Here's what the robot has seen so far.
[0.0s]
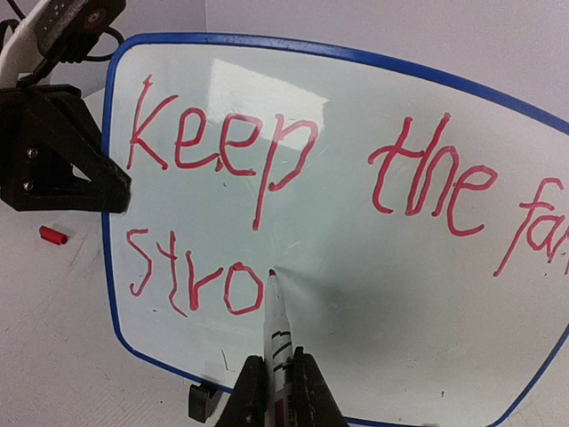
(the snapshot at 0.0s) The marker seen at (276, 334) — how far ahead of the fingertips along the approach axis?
1.3 cm

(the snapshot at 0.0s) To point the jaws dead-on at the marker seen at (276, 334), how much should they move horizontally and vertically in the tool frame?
Left by 0.2 cm; up by 0.4 cm

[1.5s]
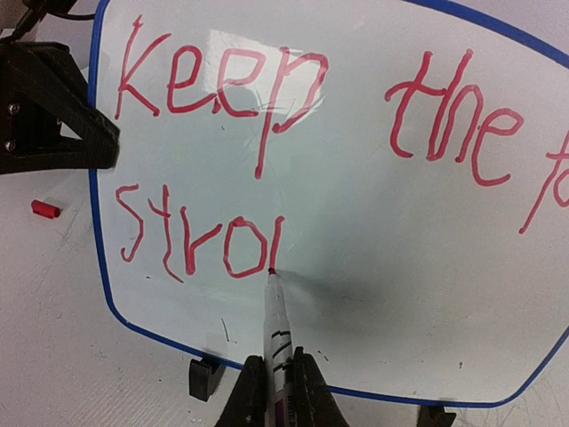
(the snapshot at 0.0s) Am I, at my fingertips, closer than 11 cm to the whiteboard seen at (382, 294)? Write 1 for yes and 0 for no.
1

